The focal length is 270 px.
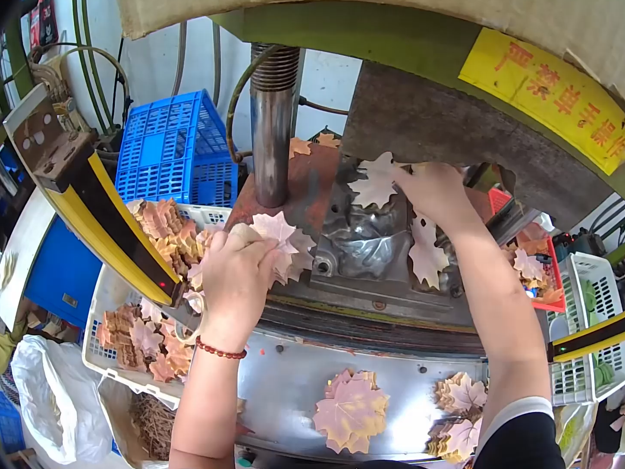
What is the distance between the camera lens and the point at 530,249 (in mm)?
476

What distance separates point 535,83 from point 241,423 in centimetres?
49.0

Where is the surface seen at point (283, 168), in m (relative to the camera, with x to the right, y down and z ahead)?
(-0.041, -0.091, 0.358)

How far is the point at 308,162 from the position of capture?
461mm

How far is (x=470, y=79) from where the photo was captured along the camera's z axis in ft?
0.266

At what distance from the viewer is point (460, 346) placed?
0.376m

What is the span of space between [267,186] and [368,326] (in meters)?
0.253

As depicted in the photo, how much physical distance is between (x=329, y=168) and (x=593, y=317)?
104.1 centimetres

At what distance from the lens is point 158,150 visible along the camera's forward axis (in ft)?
2.194

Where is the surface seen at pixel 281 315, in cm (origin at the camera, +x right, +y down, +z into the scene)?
(-4.8, 12.0, 38.3)

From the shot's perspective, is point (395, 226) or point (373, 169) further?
point (373, 169)

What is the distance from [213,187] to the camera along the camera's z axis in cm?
121.6

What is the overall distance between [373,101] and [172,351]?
1.950 feet

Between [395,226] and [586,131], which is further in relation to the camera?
[395,226]

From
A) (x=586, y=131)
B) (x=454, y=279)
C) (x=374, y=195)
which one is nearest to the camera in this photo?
(x=586, y=131)

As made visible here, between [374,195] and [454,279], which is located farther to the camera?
[374,195]

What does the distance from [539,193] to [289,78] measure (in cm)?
24.5

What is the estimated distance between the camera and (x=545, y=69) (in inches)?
2.38

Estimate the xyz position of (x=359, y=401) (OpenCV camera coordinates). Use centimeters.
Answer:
(5.6, 22.6, 30.3)

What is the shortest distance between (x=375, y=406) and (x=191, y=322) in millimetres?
284

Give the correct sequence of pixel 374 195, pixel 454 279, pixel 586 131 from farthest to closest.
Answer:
1. pixel 374 195
2. pixel 454 279
3. pixel 586 131

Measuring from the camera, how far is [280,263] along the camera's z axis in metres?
0.326

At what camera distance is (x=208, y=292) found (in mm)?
268
